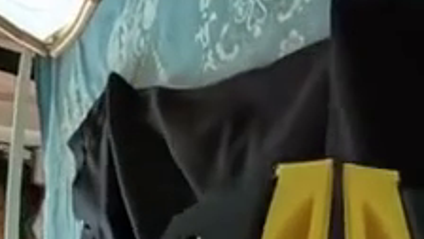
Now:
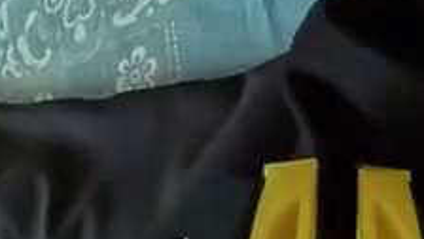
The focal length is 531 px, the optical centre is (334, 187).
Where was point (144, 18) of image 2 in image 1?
[297, 12]
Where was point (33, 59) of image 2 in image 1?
[225, 55]
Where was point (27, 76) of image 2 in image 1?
[221, 67]
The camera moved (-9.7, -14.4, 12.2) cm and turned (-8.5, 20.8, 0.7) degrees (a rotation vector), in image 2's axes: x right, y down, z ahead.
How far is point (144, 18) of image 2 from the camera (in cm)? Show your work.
Match in image 1: (297, 12)
Lens distortion: too large to triangulate
Estimated depth ≈ 34.6 cm
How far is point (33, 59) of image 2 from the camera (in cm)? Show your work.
Match in image 1: (225, 55)
Lens distortion: too large to triangulate
Estimated depth ≈ 41.3 cm
